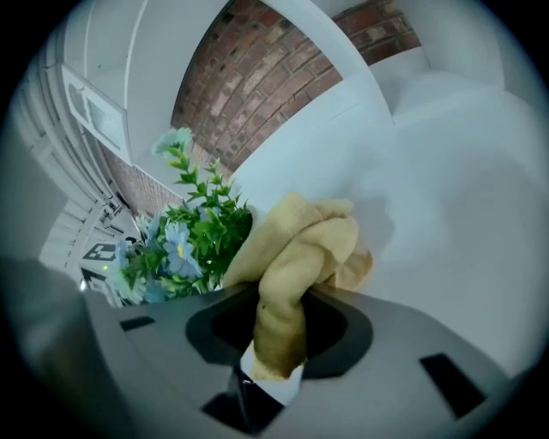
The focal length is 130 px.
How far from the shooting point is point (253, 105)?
41.8 centimetres

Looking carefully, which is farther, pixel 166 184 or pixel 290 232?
pixel 166 184

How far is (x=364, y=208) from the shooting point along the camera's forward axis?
137mm

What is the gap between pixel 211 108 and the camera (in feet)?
1.45

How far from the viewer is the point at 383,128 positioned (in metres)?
0.16

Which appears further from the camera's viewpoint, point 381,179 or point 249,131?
point 249,131

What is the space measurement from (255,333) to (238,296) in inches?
1.78

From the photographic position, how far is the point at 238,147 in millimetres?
608

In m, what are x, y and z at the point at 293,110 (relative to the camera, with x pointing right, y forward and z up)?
(0.063, 0.409, 0.411)

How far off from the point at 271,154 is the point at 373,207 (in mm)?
483

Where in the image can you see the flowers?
(185,245)

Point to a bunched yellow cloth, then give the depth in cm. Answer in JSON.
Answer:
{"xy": [296, 258], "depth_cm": 9.6}

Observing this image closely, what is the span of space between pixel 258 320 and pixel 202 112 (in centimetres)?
76.8

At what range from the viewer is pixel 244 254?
0.333ft

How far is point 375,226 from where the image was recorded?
0.384 ft

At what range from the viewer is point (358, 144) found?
7.59 inches

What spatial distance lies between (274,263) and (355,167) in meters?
0.18

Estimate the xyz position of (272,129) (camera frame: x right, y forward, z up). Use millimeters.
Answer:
(-21, 495, 378)
